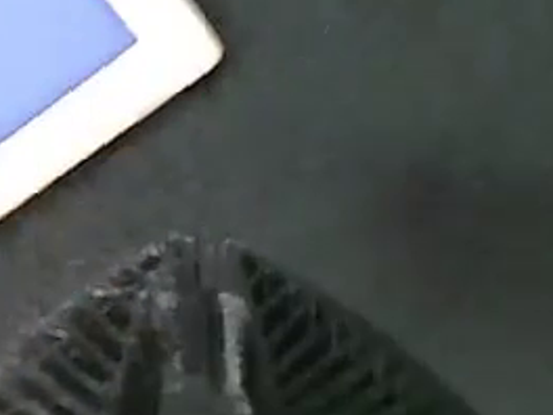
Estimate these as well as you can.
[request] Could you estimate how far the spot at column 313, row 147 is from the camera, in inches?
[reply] 7.1 inches.
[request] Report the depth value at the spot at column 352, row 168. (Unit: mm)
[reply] 183 millimetres.
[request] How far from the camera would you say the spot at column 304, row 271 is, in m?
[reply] 0.189 metres.
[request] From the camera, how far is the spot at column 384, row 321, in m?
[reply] 0.194 metres.
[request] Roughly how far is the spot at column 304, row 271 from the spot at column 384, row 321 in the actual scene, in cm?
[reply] 2.0 centimetres.
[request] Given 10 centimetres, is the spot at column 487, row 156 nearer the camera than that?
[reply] No.
